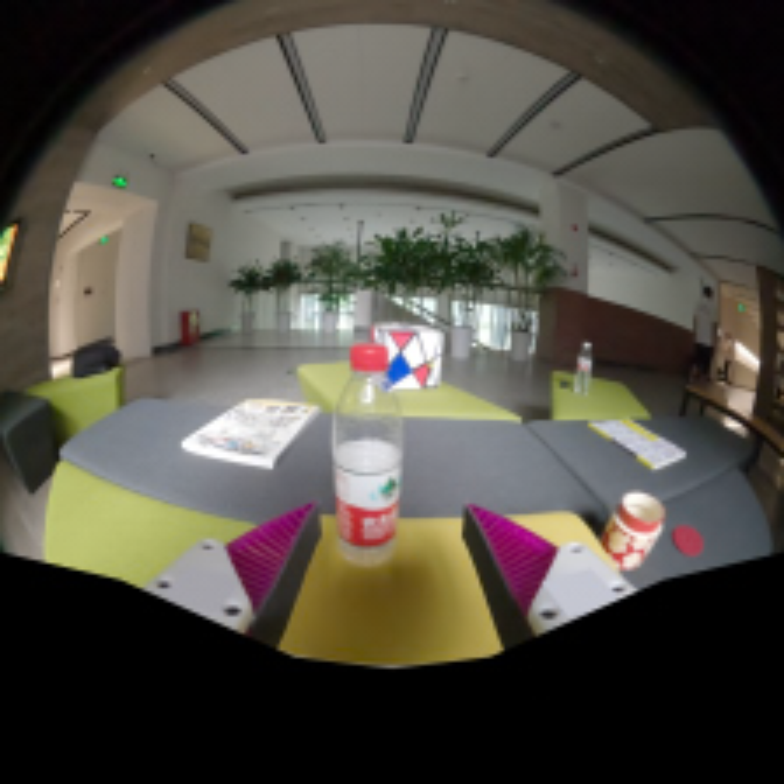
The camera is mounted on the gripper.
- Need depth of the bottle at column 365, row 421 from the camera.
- about 25.0 centimetres
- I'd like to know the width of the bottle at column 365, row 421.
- about 5.8 centimetres
